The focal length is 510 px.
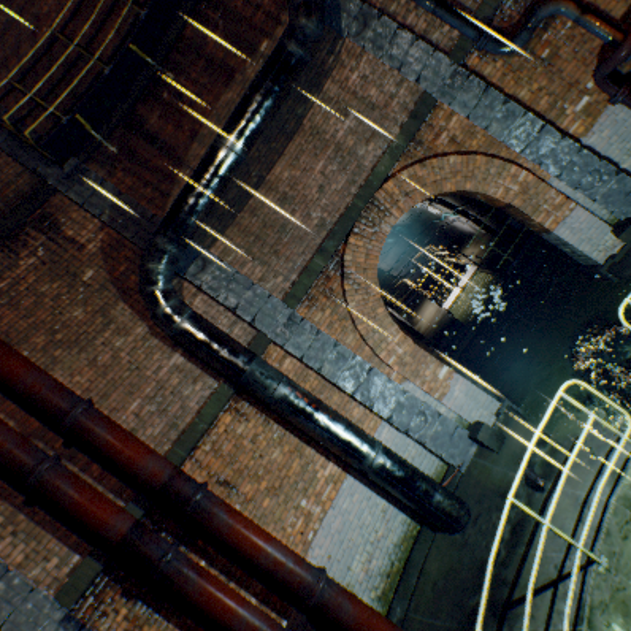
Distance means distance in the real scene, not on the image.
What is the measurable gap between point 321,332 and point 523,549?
15.1 feet

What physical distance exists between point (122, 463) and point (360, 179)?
632 cm

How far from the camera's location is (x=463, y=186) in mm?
9389

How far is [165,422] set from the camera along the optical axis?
8.76 m

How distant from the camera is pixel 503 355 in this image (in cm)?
1254

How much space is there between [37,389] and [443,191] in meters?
7.58

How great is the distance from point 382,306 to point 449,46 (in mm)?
4926

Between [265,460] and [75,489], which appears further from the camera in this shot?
[265,460]

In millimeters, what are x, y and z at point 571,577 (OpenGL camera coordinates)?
(2854, -2862, -5914)

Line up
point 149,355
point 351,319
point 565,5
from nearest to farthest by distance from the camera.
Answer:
point 565,5, point 149,355, point 351,319

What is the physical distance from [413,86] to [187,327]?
5.96 metres

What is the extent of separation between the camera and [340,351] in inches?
377

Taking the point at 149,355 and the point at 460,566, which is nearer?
the point at 460,566

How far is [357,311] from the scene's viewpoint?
9.72 metres

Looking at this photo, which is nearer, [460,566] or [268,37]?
[460,566]

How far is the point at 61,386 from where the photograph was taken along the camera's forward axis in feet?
25.8

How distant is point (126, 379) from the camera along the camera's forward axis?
8870mm

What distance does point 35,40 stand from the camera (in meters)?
9.62

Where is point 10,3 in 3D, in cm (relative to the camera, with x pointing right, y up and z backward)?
(-591, 607, -940)

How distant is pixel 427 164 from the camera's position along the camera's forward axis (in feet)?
30.3

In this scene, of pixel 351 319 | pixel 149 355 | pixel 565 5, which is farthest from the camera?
pixel 351 319

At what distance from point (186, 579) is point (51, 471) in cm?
230

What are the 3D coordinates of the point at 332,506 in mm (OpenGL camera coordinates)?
(304, -3147, -8986)
